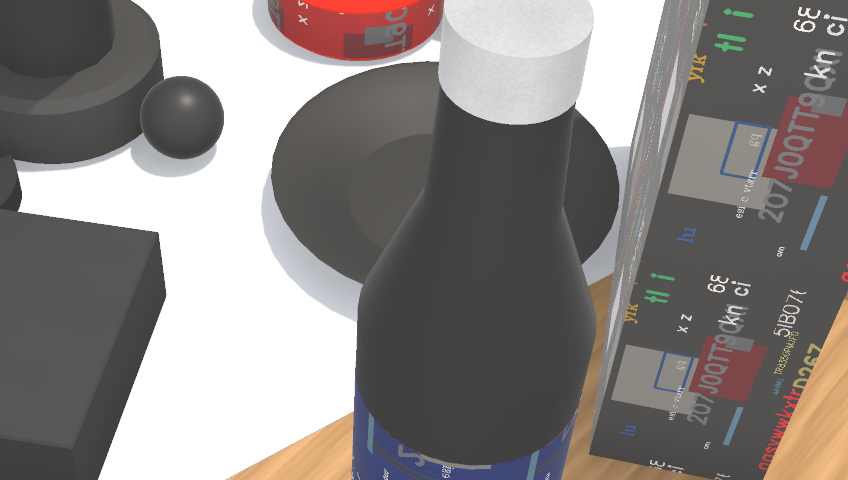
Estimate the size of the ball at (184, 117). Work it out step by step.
Physical size ~ 3.4 cm
Edge pixels: (140, 117), (223, 117)
Apparent size = 223 - 140 = 83 px
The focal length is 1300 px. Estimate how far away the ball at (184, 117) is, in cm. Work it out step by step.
Distance = focal length * physical size / apparent size = 1300 * 3.4 / 83 = 53.3 cm
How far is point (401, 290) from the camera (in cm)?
30.3
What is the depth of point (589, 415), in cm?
47.7
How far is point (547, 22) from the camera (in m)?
0.257
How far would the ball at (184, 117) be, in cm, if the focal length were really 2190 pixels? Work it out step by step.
Distance = focal length * physical size / apparent size = 2190 * 3.4 / 83 = 89.7 cm
